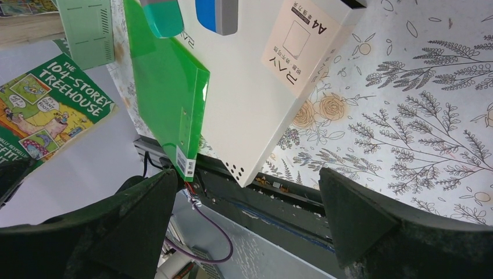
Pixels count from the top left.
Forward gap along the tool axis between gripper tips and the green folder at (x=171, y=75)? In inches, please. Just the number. 11.0
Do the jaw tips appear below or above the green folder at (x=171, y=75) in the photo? below
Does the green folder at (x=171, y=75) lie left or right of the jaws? left
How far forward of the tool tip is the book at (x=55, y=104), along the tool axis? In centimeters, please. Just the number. 23.5
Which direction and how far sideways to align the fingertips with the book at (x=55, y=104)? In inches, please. 12.8 to the left
